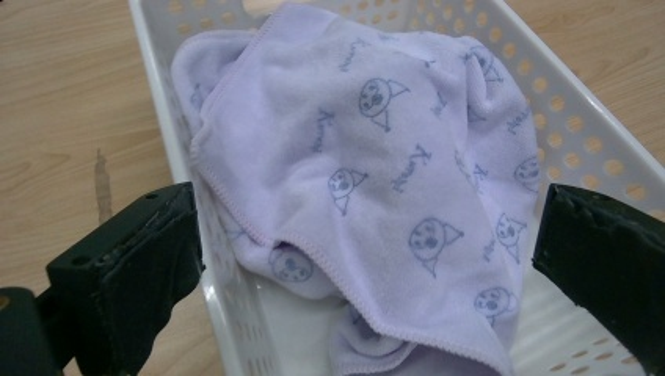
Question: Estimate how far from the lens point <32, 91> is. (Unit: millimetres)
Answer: The camera is 262 millimetres from point <32, 91>.

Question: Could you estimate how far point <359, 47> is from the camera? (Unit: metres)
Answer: That's 0.198 metres.

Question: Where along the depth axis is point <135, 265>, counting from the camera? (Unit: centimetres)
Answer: I'd estimate 6.3 centimetres.

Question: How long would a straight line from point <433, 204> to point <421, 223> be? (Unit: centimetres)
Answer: I get 1.1 centimetres.

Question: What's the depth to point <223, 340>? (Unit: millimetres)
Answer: 120 millimetres, roughly.

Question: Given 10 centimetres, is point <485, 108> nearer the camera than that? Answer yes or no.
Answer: No.

